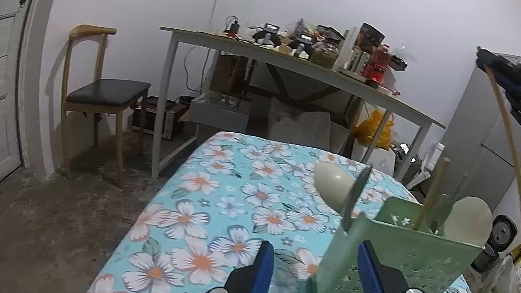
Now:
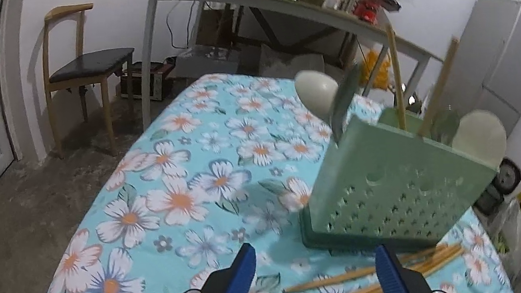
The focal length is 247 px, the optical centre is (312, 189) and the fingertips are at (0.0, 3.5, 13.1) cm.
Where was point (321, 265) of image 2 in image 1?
out of view
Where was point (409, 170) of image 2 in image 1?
[404, 254]
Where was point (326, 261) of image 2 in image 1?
out of view
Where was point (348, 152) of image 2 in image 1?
[355, 240]
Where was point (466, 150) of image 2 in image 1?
[455, 236]
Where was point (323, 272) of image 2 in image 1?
out of view
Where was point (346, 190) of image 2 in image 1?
[350, 269]
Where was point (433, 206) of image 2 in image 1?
[423, 280]
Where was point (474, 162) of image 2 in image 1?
[462, 245]
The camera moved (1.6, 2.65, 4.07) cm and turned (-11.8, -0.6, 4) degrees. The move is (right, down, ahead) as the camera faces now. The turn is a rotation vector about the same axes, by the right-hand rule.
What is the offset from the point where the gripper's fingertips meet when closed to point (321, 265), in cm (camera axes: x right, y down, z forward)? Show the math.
In image 1: out of view, so can't triangulate
Depth by eye: about 22.7 cm
Right of the camera: about 0.8 cm
Down from the camera: about 7.2 cm
From the fingertips = (right, down, depth) - fingertips = (0.8, 7.2, 22.7) - (0.0, 3.5, 13.1) = (0.8, 3.7, 9.6) cm
Between the fingers? no
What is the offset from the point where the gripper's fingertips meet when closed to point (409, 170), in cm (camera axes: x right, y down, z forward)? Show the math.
In image 1: (404, 254)
Lens distortion: too large to triangulate
Depth by eye: about 19.3 cm
Right of the camera: about 8.0 cm
Down from the camera: about -1.6 cm
From the fingertips = (right, down, depth) - fingertips = (8.0, -1.6, 19.3) - (0.0, 3.5, 13.1) = (8.0, -5.1, 6.2) cm
Between the fingers? no
